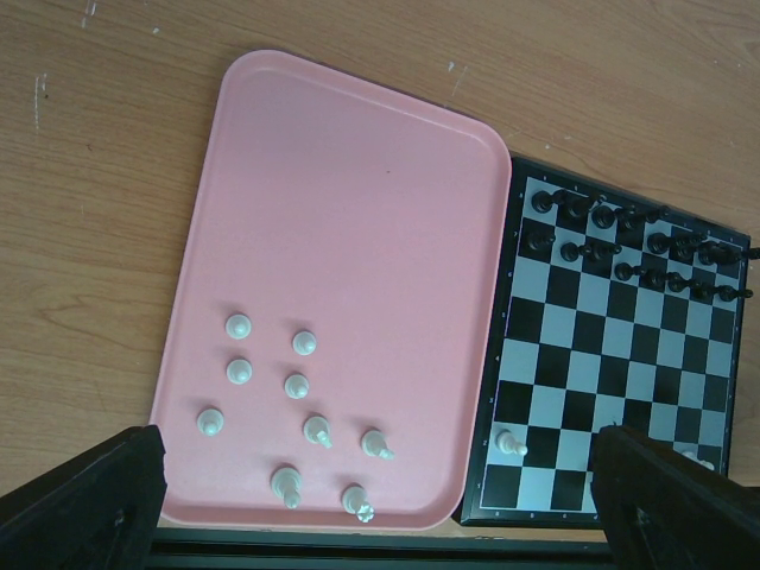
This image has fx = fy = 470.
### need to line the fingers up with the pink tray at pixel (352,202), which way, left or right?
Left.

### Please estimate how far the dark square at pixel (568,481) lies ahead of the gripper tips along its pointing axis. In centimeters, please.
19.8 centimeters.

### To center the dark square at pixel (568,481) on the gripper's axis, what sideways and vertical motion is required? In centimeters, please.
15.2 centimeters right / 22.4 centimeters down.

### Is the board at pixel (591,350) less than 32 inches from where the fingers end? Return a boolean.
True

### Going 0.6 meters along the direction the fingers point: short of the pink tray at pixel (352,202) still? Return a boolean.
False

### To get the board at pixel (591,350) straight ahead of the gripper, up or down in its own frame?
Down.

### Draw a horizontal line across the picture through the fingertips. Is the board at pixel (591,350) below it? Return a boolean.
False.

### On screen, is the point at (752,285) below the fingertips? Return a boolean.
False.

